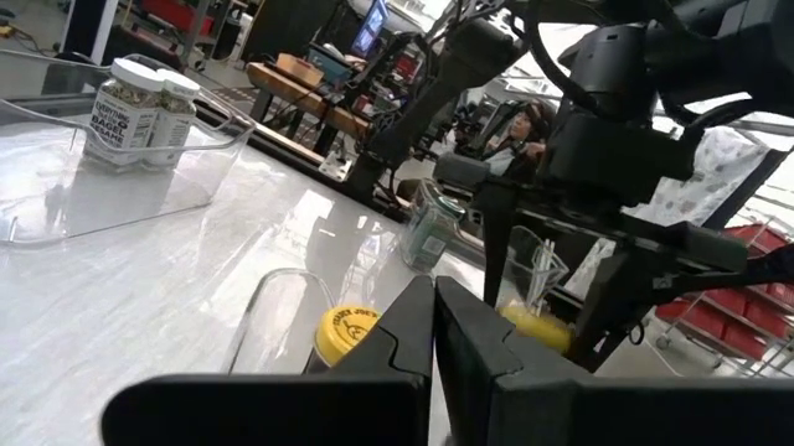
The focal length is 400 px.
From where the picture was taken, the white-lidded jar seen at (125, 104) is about 40 centimetres away.
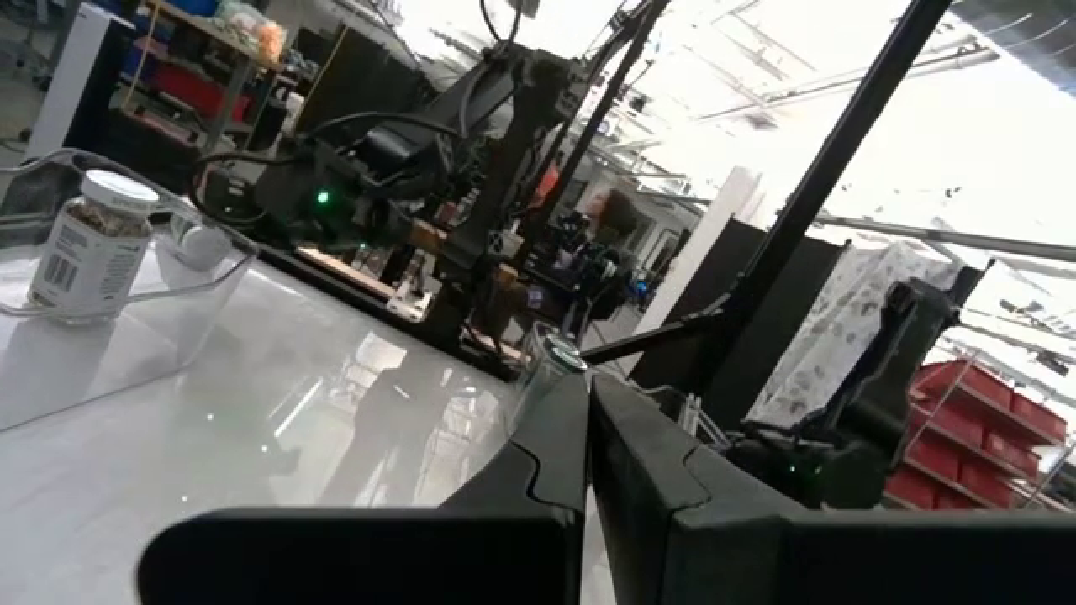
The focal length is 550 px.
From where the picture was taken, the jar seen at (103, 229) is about 41 centimetres away.
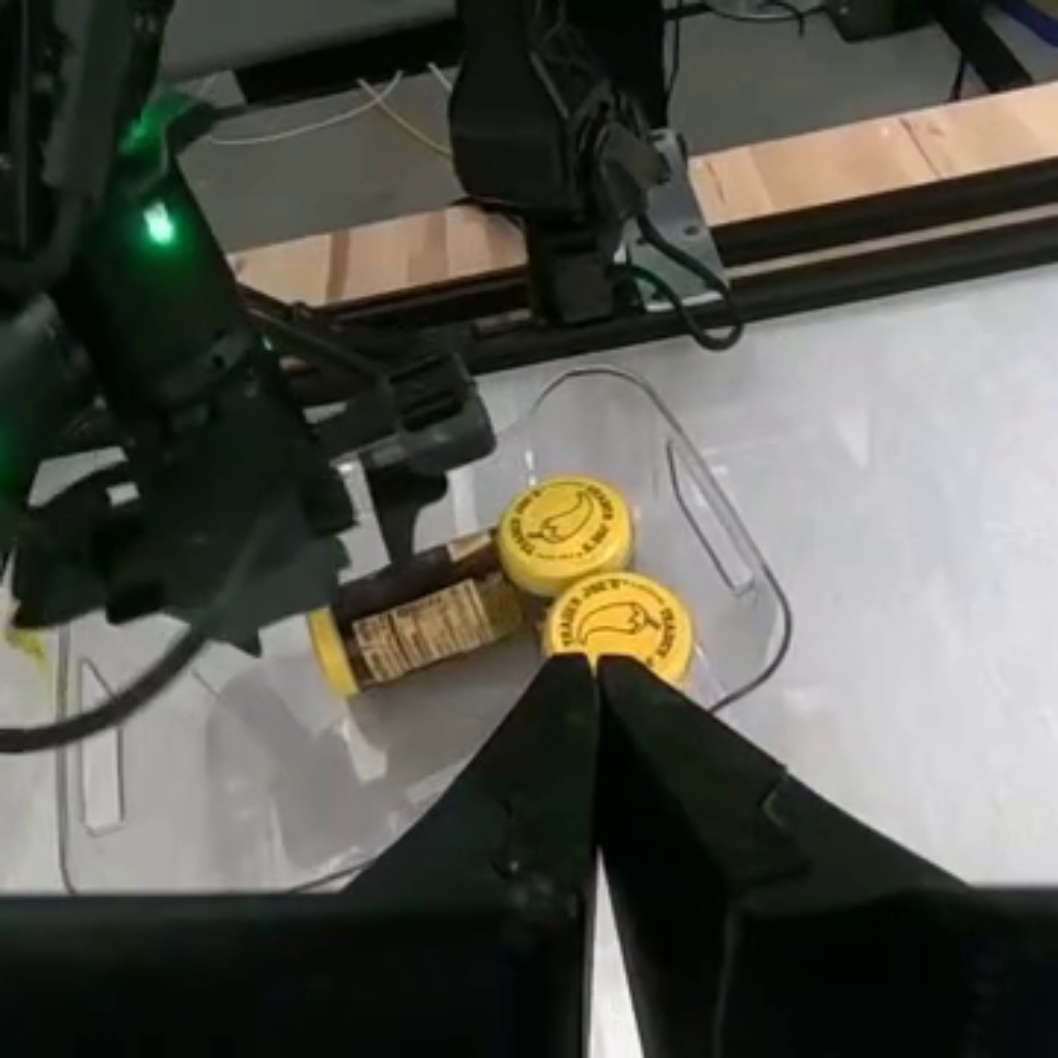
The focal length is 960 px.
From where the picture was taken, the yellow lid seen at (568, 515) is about 36 centimetres away.
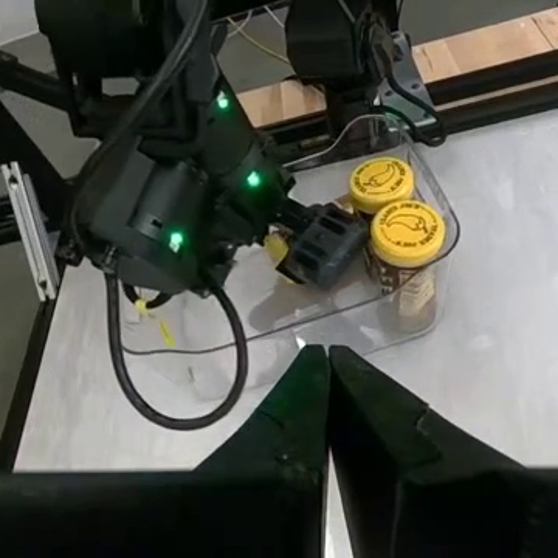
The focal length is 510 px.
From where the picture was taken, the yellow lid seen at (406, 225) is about 35 centimetres away.
